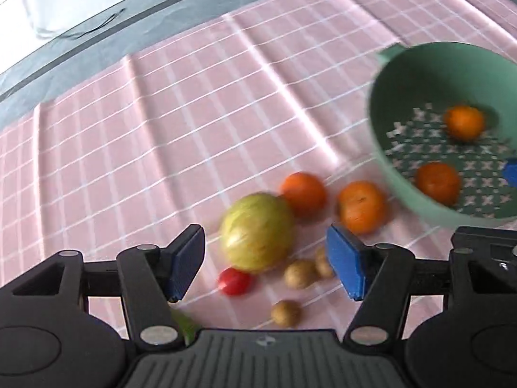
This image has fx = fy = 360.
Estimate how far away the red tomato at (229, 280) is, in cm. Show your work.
True span ~ 2.8 cm
Edge pixels: (218, 277), (249, 288)
Span in the image = sqrt((249 - 218)**2 + (288 - 277)**2) = 33 px
Distance = focal length * true span / span in the image = 360 * 2.8 / 33 = 30.5 cm
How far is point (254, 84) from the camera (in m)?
0.434
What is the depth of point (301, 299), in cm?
28.3
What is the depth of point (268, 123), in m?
0.395
